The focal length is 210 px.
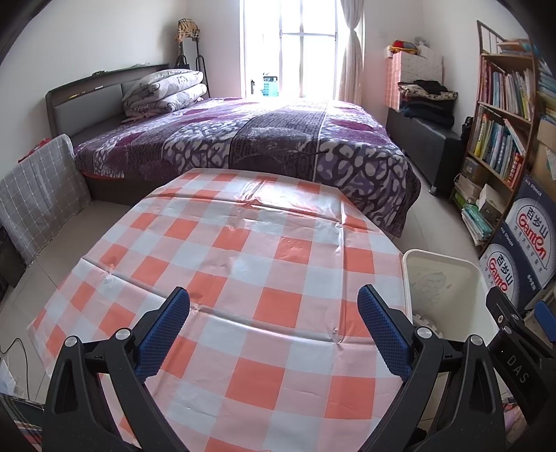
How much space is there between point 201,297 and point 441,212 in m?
1.212

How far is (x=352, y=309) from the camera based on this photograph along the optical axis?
26.8 cm

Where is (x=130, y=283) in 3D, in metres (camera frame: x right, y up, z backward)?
(-0.240, -0.088, -0.293)

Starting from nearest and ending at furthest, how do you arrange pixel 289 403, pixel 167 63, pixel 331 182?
pixel 289 403 → pixel 331 182 → pixel 167 63

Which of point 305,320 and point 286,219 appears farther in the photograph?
point 286,219

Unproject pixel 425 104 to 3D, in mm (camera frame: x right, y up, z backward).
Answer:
(1222, 1017, -1173)

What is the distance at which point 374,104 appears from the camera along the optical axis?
1.929 meters

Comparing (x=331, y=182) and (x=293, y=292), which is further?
(x=331, y=182)

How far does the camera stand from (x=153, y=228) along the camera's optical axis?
15.64 inches

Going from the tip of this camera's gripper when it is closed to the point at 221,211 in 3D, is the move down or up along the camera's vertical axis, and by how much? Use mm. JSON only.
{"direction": "up", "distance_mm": 74}

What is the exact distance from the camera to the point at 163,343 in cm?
7.4

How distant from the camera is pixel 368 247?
0.360 metres

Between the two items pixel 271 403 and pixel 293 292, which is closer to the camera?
pixel 271 403

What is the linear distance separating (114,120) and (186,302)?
80.88 inches

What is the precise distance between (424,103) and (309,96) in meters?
1.408

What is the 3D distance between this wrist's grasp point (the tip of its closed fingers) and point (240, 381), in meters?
0.156

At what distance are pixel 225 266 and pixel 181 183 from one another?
1.097 feet

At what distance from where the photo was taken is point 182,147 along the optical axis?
0.647 meters

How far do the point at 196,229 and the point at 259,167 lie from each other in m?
0.293

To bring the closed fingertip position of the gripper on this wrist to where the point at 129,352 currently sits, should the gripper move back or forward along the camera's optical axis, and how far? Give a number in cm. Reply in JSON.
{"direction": "back", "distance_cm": 7.4}

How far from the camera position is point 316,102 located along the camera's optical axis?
1315mm

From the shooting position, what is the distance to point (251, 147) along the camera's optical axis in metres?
0.591

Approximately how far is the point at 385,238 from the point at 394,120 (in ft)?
6.552

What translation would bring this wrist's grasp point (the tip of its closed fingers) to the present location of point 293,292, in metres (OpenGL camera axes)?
(0.028, -0.054, -0.163)

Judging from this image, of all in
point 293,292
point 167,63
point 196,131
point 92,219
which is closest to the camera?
point 293,292

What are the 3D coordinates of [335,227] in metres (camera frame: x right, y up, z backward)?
(0.118, 0.006, -0.400)

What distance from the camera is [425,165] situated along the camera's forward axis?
1.091 m
